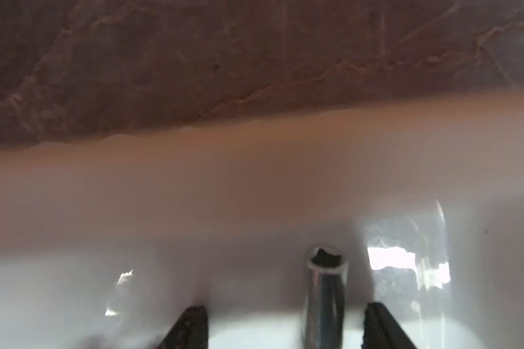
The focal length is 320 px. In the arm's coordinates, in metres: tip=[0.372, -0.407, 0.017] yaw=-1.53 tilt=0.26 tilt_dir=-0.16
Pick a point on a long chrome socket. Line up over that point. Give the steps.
Long chrome socket: pixel (322, 330)
Spot straight below the gripper: (284, 317)
Gap right in the picture ≈ 0.011 m
Gap up in the picture ≈ -0.001 m
Picture right, in the arm's axes = (cos(yaw), sin(yaw)) = (cos(-1.53), sin(-1.53)) = (0.041, -0.999)
Picture up, in the arm's axes = (-sin(yaw), cos(yaw)) = (0.999, 0.041)
Move = gap right × picture right + gap up × picture up = 0.011 × (0.041, -0.999) + (-0.001) × (0.999, 0.041) = (-0.001, -0.011) m
New position = tip + move = (0.372, -0.407) + (-0.001, -0.011) = (0.371, -0.418) m
Distance to move = √((-0.001)² + (-0.011)²) = 0.011 m
Lined up before moving (within 0.02 m)? 0.011 < 0.02, so yes
